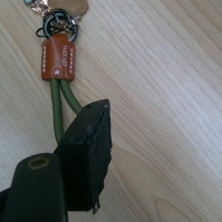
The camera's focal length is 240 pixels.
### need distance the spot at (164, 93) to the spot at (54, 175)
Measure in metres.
My estimate is 0.143 m.

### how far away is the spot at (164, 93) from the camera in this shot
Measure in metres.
0.193 m, roughly.

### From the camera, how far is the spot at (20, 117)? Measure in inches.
8.2 in from the camera.

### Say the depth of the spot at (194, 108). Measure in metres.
That's 0.187 m.

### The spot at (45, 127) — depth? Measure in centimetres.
20.4 cm or so.

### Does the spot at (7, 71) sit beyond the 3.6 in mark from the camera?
yes

